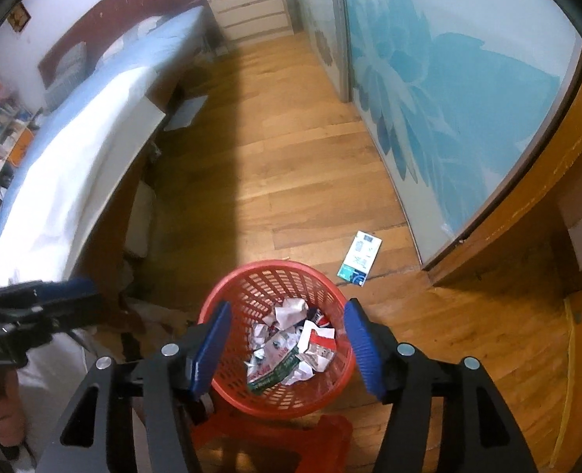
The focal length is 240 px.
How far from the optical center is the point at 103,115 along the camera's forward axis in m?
0.37

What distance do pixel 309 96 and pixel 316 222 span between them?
64.5cm

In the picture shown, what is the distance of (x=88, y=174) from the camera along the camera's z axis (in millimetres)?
314

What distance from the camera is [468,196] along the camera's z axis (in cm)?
33.9

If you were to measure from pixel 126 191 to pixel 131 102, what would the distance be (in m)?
0.24

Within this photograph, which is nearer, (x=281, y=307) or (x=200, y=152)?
(x=281, y=307)

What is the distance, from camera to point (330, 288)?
1.250ft

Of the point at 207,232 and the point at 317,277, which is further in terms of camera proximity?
the point at 207,232

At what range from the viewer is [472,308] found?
1.740ft

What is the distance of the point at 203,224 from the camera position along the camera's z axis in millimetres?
798

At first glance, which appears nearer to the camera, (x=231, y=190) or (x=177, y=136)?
(x=231, y=190)

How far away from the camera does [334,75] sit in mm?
888

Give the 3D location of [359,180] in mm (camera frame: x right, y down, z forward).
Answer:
(224, -184, 755)

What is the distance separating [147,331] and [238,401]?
0.26 meters

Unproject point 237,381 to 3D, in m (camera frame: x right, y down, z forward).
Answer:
(-0.104, 0.285, 0.403)

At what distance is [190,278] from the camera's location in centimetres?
72.9

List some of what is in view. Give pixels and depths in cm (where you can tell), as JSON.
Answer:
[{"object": "white-sheeted bed", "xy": [72, 171]}, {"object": "flattened red-and-white wrapper", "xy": [319, 345], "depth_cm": 50.6}]

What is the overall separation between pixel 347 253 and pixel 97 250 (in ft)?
2.01
